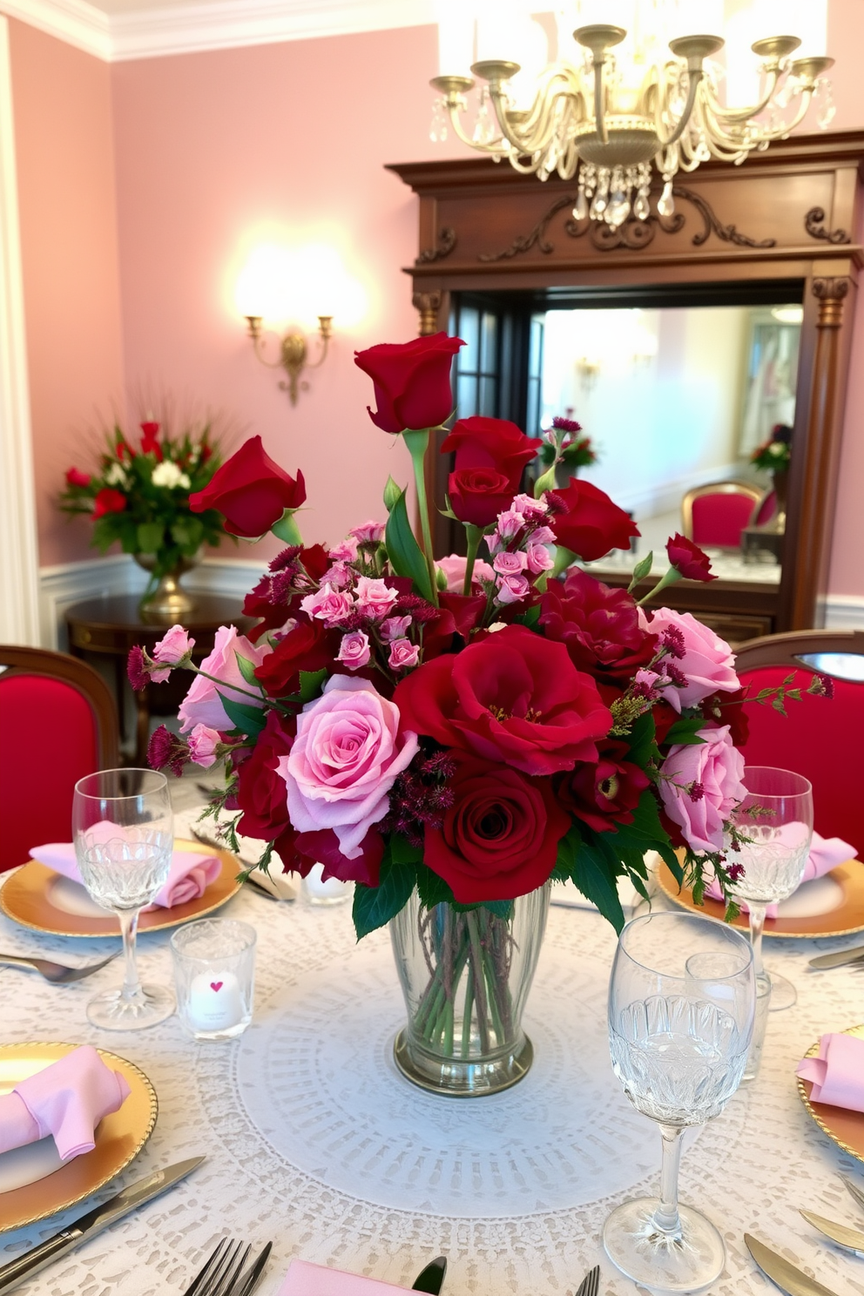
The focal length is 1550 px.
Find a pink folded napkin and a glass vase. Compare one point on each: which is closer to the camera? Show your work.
Pink folded napkin: pixel (178, 873), depth ≈ 130.6 cm
Glass vase: pixel (465, 992), depth ≈ 103.5 cm
Depths: 103.5 < 130.6
Closer to the camera: glass vase
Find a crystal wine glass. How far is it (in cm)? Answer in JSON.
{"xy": [124, 875], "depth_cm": 113.5}
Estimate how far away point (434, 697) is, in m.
0.91
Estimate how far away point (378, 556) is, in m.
1.01
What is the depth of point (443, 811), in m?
0.90
